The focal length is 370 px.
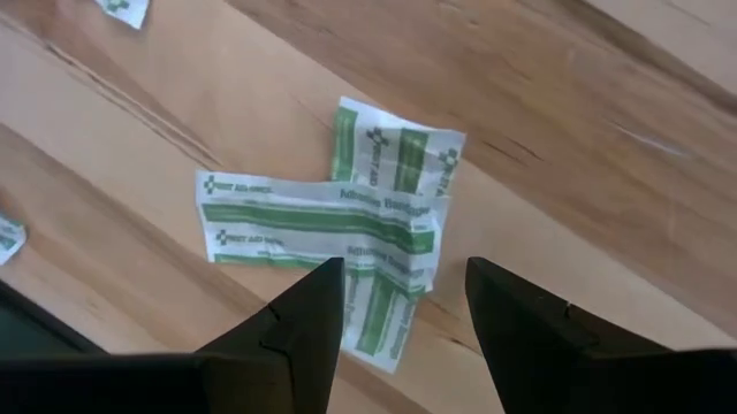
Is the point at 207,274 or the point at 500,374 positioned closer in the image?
the point at 500,374

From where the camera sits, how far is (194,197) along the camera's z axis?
13.2cm

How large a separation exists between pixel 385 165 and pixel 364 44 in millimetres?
32

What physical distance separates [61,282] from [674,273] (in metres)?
0.241

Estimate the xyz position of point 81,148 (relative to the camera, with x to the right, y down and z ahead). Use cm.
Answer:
(-11.0, -2.2, 13.8)

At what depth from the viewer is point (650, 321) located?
0.104m

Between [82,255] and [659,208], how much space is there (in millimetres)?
213

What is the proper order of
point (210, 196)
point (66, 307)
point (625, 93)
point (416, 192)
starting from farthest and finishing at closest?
1. point (66, 307)
2. point (210, 196)
3. point (416, 192)
4. point (625, 93)

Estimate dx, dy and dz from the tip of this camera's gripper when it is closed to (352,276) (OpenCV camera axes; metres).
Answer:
(-0.018, 0.005, 0.016)

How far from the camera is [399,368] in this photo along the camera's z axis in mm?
138

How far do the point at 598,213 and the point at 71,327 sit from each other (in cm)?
23.9

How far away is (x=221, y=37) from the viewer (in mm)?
106

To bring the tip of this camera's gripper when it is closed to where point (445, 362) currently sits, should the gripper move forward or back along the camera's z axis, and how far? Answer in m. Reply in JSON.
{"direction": "forward", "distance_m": 0.021}

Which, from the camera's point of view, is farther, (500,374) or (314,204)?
(314,204)

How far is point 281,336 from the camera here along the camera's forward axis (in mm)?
62

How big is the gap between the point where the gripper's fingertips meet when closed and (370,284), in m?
0.021

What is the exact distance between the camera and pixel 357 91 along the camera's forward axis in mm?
101

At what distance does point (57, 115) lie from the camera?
13.5cm

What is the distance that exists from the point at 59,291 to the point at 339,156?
16.7cm

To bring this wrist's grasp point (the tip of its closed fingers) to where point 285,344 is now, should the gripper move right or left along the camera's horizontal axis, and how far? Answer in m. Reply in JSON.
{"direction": "left", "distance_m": 0.025}

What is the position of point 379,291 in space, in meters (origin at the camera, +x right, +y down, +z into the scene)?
(0.002, 0.028, 0.125)

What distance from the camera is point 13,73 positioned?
13.2cm

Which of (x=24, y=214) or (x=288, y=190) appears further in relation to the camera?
(x=24, y=214)

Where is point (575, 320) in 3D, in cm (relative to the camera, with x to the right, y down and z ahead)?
(3.6, 2.0, 6.7)

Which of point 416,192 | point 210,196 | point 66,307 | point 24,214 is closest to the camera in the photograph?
point 416,192

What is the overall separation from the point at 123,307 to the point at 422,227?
0.488ft

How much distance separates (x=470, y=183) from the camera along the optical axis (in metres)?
0.103
